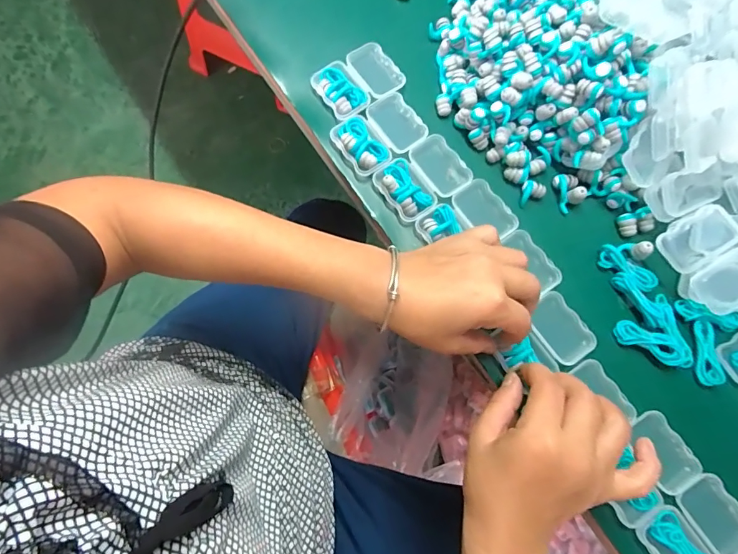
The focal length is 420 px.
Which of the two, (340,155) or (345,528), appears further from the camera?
(345,528)

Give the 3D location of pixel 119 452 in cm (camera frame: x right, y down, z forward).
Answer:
(-14.8, 10.4, 23.8)

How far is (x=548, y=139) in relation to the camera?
39.0 centimetres

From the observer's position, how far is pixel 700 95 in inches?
13.87

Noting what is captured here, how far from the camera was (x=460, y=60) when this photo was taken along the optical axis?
0.403 metres

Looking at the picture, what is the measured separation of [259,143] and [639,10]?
99.5cm

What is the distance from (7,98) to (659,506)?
1.698 meters

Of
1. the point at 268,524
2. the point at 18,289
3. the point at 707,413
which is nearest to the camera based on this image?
the point at 18,289

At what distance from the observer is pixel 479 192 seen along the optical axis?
38.2 cm

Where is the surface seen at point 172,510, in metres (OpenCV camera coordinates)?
(-0.111, 0.130, 0.227)

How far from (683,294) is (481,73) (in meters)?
0.254

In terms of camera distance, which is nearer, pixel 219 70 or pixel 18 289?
pixel 18 289

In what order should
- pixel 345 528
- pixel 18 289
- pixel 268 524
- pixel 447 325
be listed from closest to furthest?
1. pixel 18 289
2. pixel 447 325
3. pixel 268 524
4. pixel 345 528

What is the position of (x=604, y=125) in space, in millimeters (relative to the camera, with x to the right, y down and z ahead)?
(188, -123, 364)

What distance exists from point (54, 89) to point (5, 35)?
0.294m

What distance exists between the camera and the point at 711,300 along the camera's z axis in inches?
14.70

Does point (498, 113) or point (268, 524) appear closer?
point (268, 524)

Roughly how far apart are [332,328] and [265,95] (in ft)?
2.369

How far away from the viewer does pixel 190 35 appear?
1060 mm

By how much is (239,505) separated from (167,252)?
0.189 meters

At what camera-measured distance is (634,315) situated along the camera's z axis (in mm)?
378

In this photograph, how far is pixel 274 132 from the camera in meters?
1.205

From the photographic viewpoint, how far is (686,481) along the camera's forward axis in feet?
1.133
